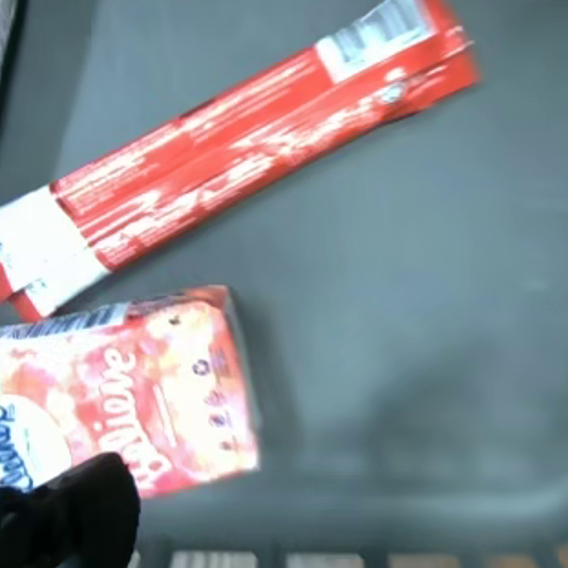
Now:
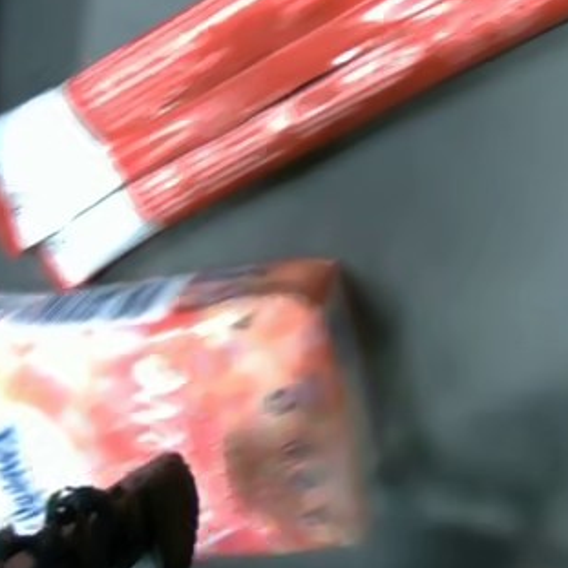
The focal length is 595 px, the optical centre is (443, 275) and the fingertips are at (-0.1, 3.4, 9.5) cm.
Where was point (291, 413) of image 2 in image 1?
[207, 375]
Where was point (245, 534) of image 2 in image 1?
[179, 467]
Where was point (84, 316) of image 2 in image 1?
[61, 330]
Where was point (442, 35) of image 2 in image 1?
[284, 151]
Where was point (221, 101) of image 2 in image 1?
[155, 191]
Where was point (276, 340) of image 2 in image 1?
[196, 328]
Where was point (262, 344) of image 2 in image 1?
[187, 332]
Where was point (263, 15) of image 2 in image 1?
[183, 143]
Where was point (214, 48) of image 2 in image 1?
[151, 162]
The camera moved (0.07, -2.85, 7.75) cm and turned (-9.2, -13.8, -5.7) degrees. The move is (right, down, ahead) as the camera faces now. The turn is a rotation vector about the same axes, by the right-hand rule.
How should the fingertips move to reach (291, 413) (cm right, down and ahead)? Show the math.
In image 1: (207, 375)
Lens distortion: small
Corrected for the turn = (207, 375) rotated by (9.2, 13.8, 5.7) degrees = (359, 260)
Parallax in y = 260 - 413 = -153 px
Pixels from centre = 260 - 275 = -15 px
Depth = (focal length * move down - pixels from centre * move ahead) / parallax = (595 * (-2.85) - (-15) * 7.75) / (-153) = (-1695.75 - (-116.25)) / (-153) = -1579.5 / (-153) = 10.3 cm
Right of the camera = (x - centre x) * depth / focal length = (291 - 443) * 10.3 / 595 = -2.6 cm
Down from the camera = (y - centre y) * depth / focal length = (413 - 275) * 10.3 / 595 = 2.4 cm
Offset = (right, down, depth) - fingertips = (-2.6, 2.4, 10.3) - (-0.1, 3.4, 9.5) = (-2.5, -1.0, 0.8) cm
Between the fingers? maybe
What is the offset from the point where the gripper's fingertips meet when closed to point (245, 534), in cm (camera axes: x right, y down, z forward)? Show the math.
In image 1: (179, 467)
Lens distortion: small
Corrected for the turn = (179, 467) rotated by (9.2, 13.8, 5.7) degrees = (331, 338)
Parallax in y = 338 - 534 = -196 px
Pixels from centre = 338 - 275 = 63 px
Depth = (focal length * move down - pixels from centre * move ahead) / parallax = (595 * (-2.85) - 63 * 7.75) / (-196) = (-1695.75 - 488.25) / (-196) = -2184 / (-196) = 11.1 cm
Right of the camera = (x - centre x) * depth / focal length = (245 - 443) * 11.1 / 595 = -3.7 cm
Down from the camera = (y - centre y) * depth / focal length = (534 - 275) * 11.1 / 595 = 4.8 cm
Offset = (right, down, depth) - fingertips = (-3.7, 4.8, 11.1) - (-0.1, 3.4, 9.5) = (-3.6, 1.4, 1.6) cm
Between the fingers? no
